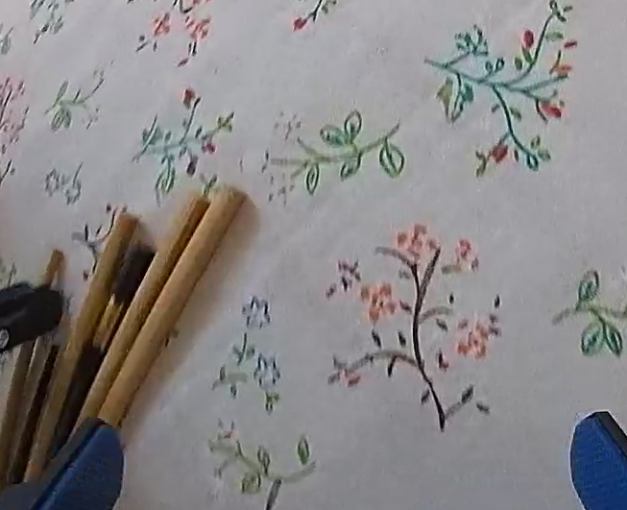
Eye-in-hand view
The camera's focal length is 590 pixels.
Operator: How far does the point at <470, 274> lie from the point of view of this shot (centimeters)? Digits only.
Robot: 16
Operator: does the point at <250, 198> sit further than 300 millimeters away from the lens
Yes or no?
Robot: no
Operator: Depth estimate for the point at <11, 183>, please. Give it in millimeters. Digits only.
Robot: 246
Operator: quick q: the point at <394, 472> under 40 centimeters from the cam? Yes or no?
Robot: yes
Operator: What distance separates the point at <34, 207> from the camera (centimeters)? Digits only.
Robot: 24
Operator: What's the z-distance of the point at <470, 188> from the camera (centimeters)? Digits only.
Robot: 16
